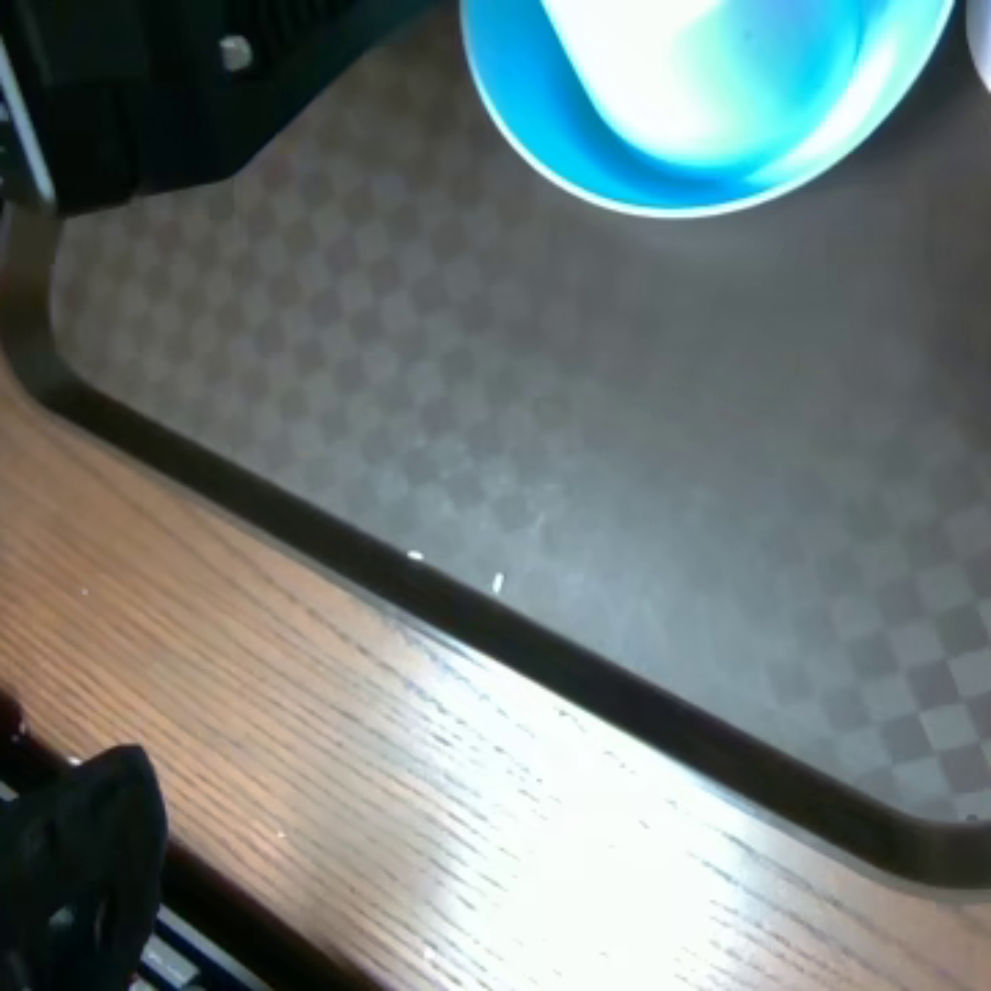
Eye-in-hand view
**Find: distance between gripper tips and the white cup at 714,72. I need it in inches. Answer in a sentence.**
From the fingertips, the distance to the white cup at 714,72 comes to 6.4 inches.

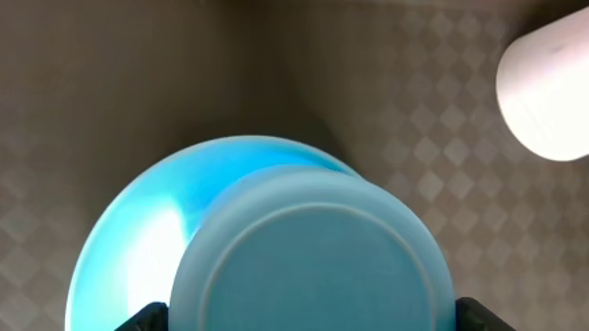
**Find: distance between gripper tips and the brown tray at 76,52. I need it in inches. Answer in a sentence.**
From the fingertips, the distance to the brown tray comes to 6.4 inches.

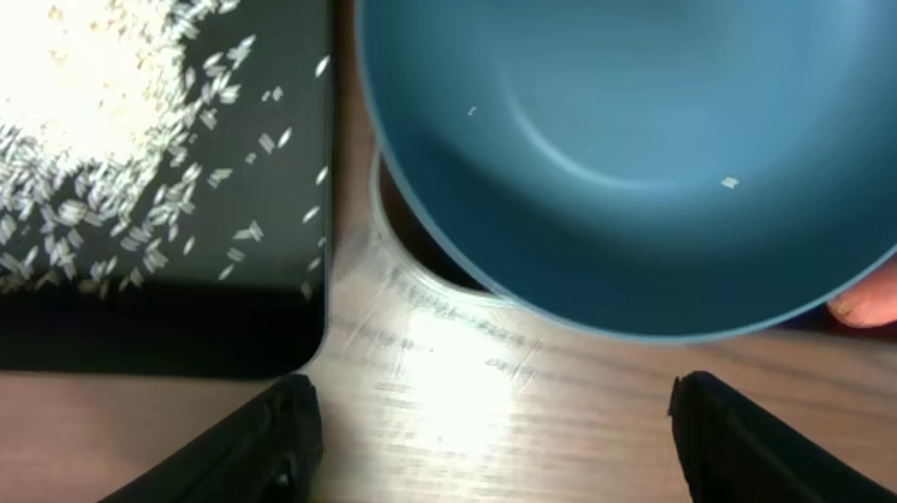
**Find: distance between gripper tips and the black tray at 196,325. I need it in inches. Answer in a sentence.**
From the fingertips, the distance to the black tray at 196,325 comes to 6.6 inches.

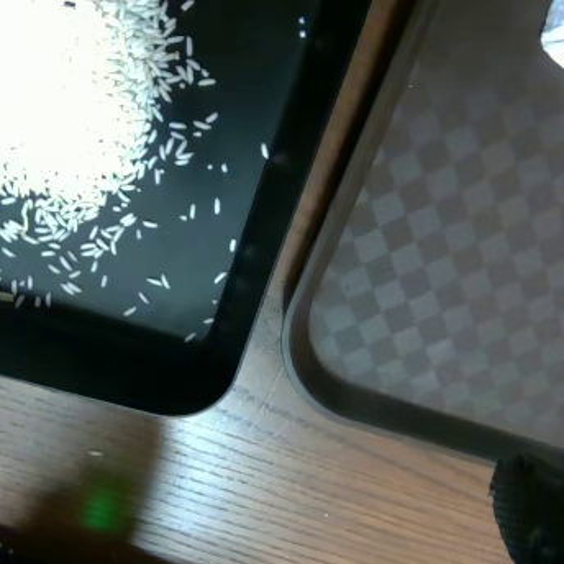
**Find: distance between gripper tips and the black tray at 274,46. I need it in inches. Answer in a sentence.**
From the fingertips, the distance to the black tray at 274,46 comes to 6.6 inches.

